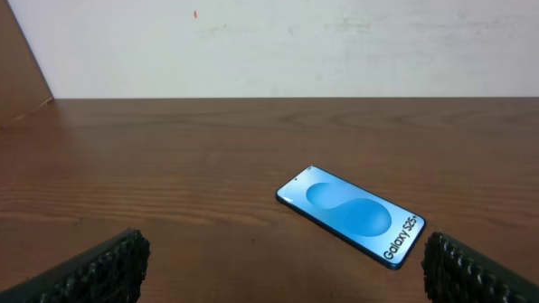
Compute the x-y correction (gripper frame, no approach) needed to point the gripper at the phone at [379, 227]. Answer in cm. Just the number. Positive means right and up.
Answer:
[9.5, -14.0]
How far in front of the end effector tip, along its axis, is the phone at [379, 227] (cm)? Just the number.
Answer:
16.4
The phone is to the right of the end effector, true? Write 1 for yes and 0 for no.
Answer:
1
